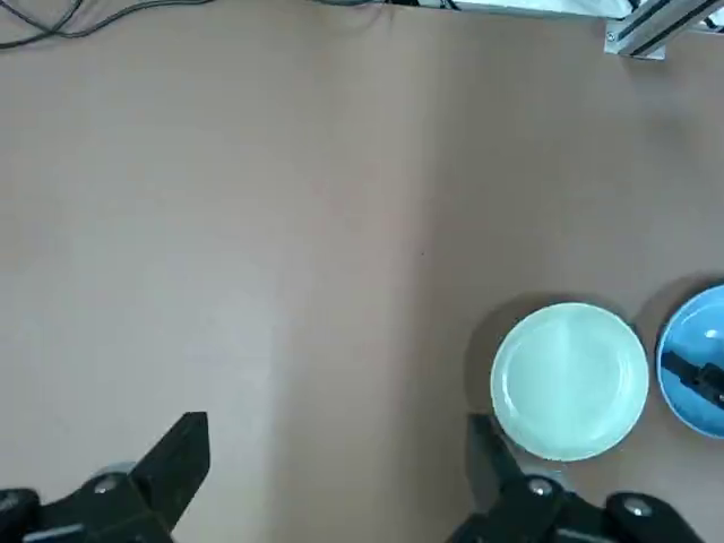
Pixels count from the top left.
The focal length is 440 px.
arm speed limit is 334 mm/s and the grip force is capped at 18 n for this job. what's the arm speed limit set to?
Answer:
the arm speed limit is 334 mm/s.
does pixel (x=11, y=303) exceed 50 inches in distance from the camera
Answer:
No
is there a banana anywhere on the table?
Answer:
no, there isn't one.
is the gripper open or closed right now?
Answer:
the gripper is open, with its two fingers spread wide apart.
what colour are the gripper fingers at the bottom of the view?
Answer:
the gripper fingers are black.
